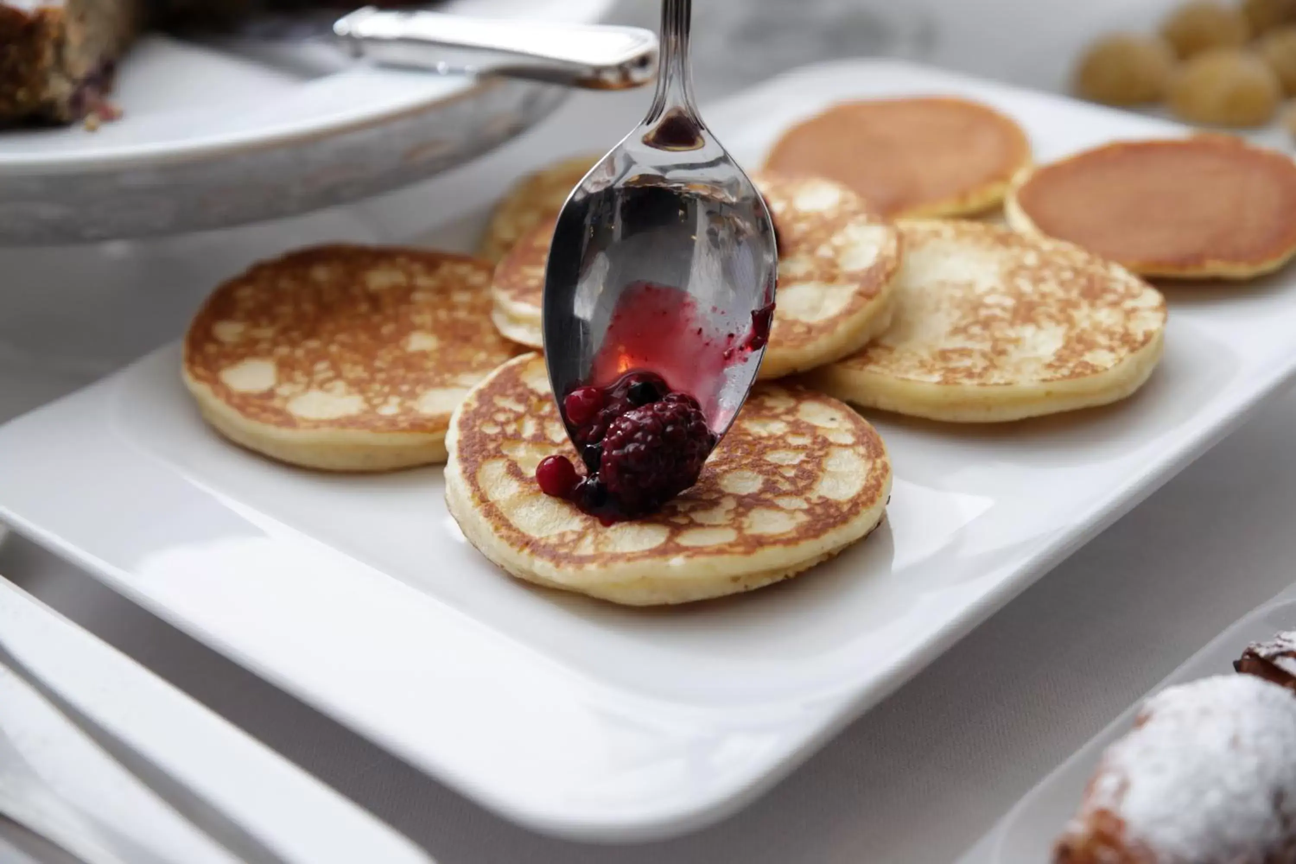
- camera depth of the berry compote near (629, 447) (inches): 14.2
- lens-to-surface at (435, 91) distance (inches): 18.0
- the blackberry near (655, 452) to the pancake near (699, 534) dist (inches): 0.6
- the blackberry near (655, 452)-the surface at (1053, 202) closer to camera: blackberry near (655, 452)
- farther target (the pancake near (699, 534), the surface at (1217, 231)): surface at (1217, 231)
